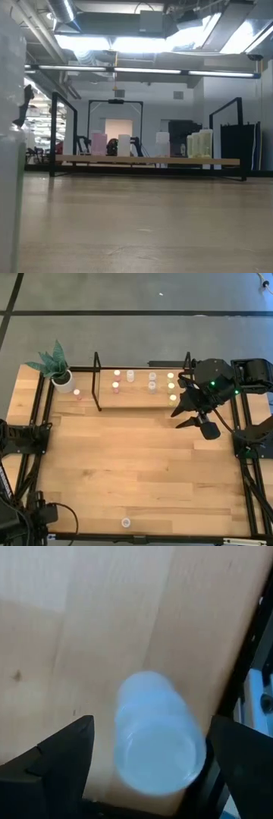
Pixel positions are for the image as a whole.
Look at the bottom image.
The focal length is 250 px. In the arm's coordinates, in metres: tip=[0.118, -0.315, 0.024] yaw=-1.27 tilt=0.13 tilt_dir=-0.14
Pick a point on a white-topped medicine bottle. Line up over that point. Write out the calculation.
White-topped medicine bottle: pixel (158, 739)
Where the gripper would land: (151, 727)
Gap right in the image ≈ -0.001 m
Gap up in the image ≈ 0.007 m (as if seen from straight overhead; perspective puts the point's pixel below the landing spot)
Image right, in the arm's axes = (cos(yaw), sin(yaw)) = (cos(-1.27), sin(-1.27)) = (0.296, -0.955)
Image up, in the arm's axes = (-sin(yaw), cos(yaw)) = (0.955, 0.296)
Move = gap right × image right + gap up × image up = -0.001 × (0.296, -0.955) + 0.007 × (0.955, 0.296) = (0.006, 0.003) m
Goal = tip + move = (0.118, -0.315) + (0.006, 0.003) = (0.124, -0.312) m
Distance to move = √(0.006² + 0.003²) = 0.007 m
Already lined up (within 0.02 m)? 0.007 < 0.02, so yes
